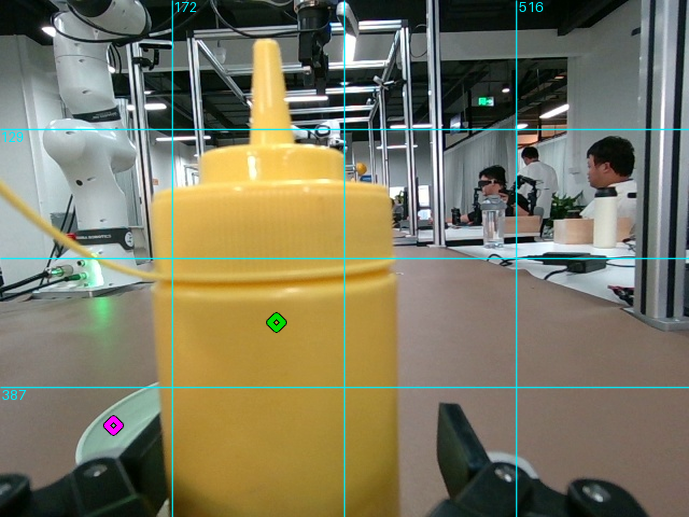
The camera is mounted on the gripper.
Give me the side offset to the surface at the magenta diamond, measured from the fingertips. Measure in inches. 5.8 inches to the left
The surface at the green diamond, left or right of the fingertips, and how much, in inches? 0.2 inches to the left
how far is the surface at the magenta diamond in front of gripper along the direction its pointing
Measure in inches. 4.5 inches
